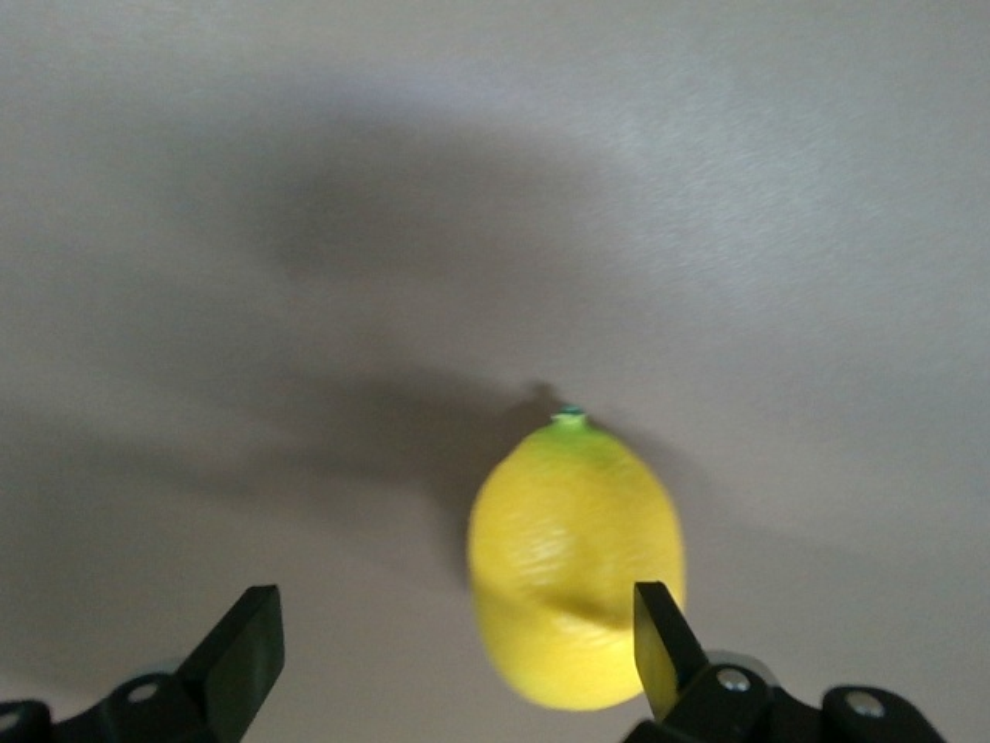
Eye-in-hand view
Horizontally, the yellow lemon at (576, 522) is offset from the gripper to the right.
